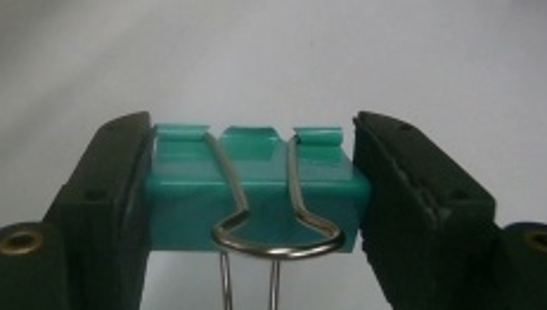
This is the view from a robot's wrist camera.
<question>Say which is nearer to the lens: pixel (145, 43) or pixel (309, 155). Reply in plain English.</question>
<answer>Depth-wise, of pixel (145, 43) and pixel (309, 155), the nearer is pixel (309, 155).</answer>
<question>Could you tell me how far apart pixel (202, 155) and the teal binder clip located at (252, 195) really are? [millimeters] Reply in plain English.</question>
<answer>From pixel (202, 155) to the teal binder clip located at (252, 195) it is 14 mm.</answer>
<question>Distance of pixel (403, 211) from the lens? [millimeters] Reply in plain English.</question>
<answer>The estimated depth of pixel (403, 211) from the camera is 83 mm.</answer>
